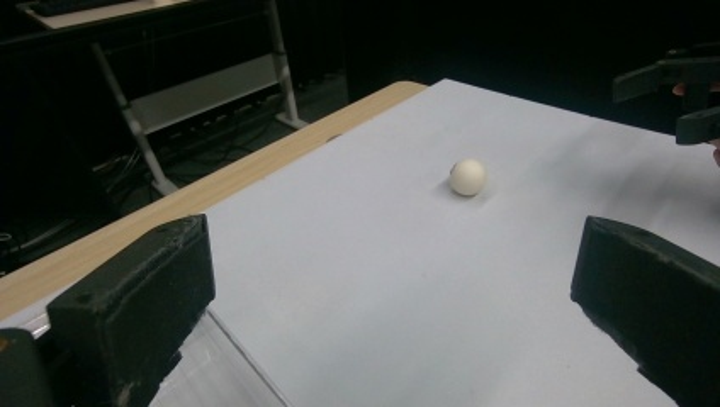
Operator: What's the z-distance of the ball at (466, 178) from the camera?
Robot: 0.393m
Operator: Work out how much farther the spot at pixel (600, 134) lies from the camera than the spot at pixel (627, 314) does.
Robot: 0.429m
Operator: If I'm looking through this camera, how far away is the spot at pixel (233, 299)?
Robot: 0.328m
